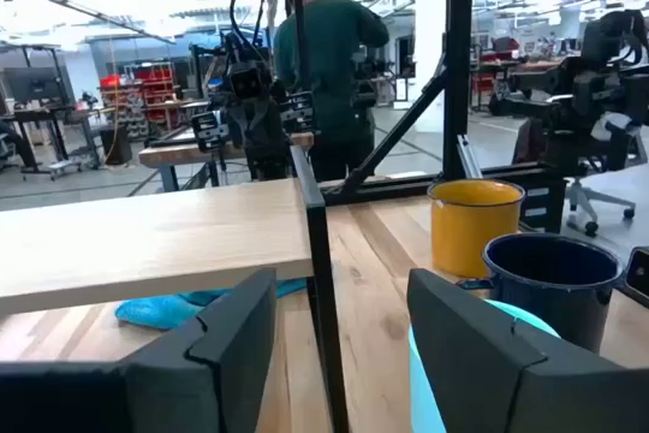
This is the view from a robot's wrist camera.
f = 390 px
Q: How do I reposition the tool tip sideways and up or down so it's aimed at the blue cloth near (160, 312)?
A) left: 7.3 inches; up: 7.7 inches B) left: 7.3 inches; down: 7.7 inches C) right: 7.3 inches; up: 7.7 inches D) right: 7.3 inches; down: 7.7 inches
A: B) left: 7.3 inches; down: 7.7 inches
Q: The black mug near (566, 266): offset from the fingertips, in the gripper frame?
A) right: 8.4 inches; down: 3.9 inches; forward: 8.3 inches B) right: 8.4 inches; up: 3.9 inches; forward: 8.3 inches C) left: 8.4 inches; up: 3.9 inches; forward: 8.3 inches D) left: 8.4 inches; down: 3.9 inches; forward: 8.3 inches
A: A) right: 8.4 inches; down: 3.9 inches; forward: 8.3 inches
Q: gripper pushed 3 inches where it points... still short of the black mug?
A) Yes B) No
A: A) Yes
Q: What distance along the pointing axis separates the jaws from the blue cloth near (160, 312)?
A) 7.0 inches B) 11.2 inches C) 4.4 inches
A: B) 11.2 inches
